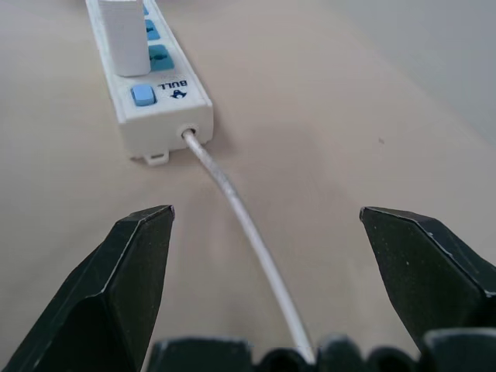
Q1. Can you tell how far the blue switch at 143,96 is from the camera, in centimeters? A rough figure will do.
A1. Maybe 19 cm.

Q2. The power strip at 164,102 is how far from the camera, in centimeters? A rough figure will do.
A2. The power strip at 164,102 sits about 20 cm away.

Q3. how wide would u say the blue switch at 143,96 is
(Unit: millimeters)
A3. roughly 13 mm

